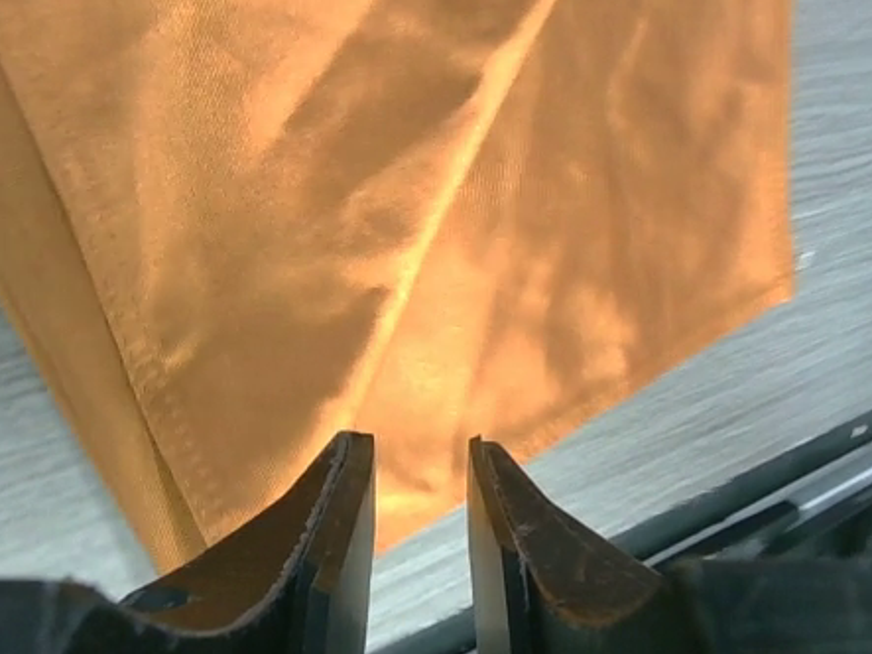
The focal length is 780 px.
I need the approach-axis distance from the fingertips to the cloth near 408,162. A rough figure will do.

8 cm

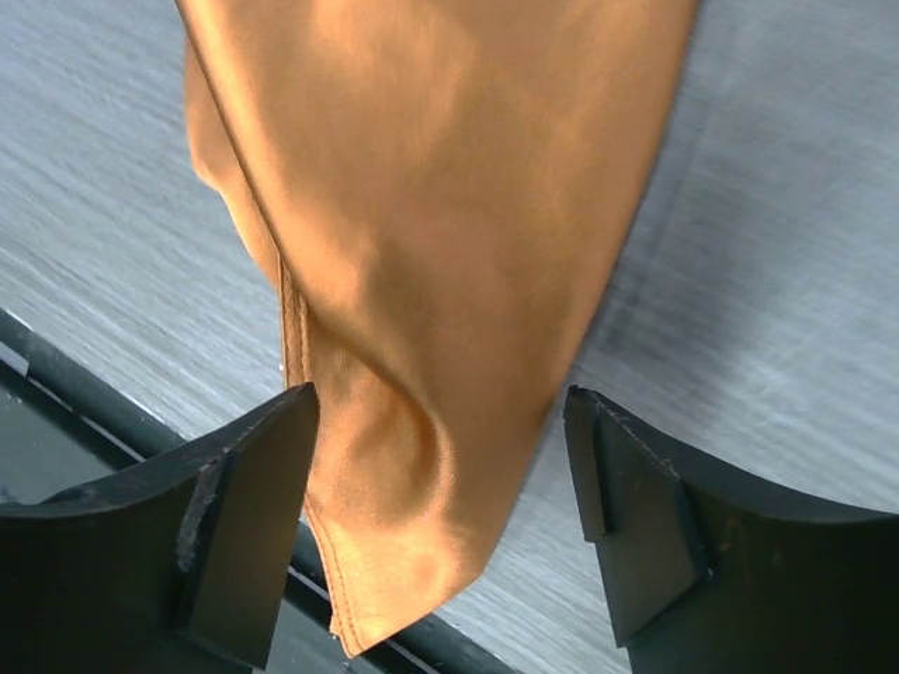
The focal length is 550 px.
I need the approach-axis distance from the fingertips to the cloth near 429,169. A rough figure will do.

5 cm

